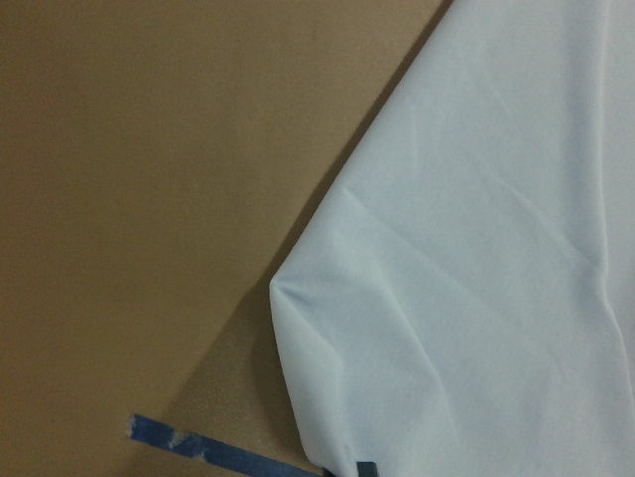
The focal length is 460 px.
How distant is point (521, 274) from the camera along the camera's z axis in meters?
0.25

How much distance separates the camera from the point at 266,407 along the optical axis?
205mm

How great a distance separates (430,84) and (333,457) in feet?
0.56

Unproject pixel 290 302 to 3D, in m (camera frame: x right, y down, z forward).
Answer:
(-0.012, 0.026, 0.198)

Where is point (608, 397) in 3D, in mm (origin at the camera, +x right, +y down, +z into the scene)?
(192, 103, 303)

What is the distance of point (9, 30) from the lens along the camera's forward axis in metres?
0.15

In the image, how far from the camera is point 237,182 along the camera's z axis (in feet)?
0.60

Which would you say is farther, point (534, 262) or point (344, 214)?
point (534, 262)

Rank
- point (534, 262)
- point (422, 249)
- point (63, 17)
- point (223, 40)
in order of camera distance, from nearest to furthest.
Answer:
point (63, 17), point (223, 40), point (422, 249), point (534, 262)

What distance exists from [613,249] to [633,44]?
0.388 feet

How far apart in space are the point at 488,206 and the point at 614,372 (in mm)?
163

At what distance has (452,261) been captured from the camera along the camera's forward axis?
9.14 inches

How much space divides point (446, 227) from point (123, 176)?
14.8 centimetres

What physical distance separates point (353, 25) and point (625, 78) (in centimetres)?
17.3

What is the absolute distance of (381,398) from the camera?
0.22 m

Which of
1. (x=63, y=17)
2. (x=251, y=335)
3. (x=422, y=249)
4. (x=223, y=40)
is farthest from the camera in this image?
(x=422, y=249)

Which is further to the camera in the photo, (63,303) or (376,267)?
(376,267)

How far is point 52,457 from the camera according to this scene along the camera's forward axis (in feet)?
0.57

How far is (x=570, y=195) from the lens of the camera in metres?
0.26

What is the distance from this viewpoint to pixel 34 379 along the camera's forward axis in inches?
6.55

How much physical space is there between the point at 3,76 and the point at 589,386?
13.53 inches

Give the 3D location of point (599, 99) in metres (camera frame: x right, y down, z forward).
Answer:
(0.156, -0.078, 0.255)

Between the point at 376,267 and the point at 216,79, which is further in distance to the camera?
the point at 376,267
